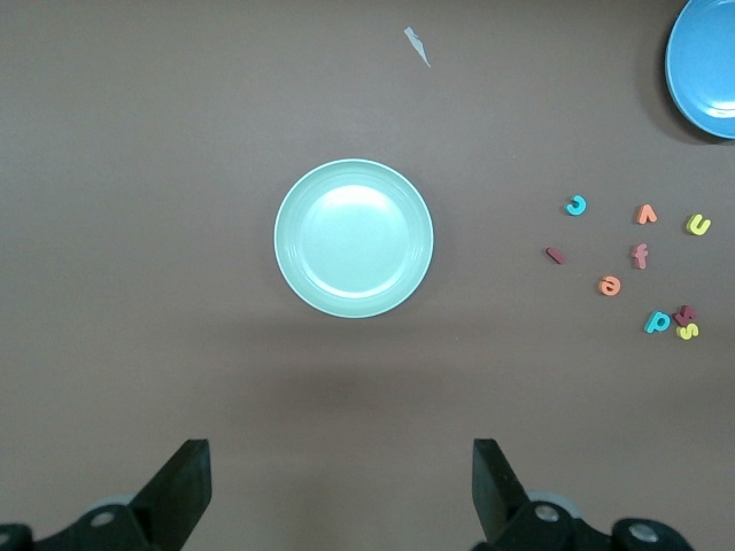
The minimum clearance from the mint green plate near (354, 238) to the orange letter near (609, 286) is 0.233 m.
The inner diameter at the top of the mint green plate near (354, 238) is 0.185 m.
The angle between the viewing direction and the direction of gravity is 7°.
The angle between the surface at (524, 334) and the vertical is 90°.
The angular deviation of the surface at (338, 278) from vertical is 89°.
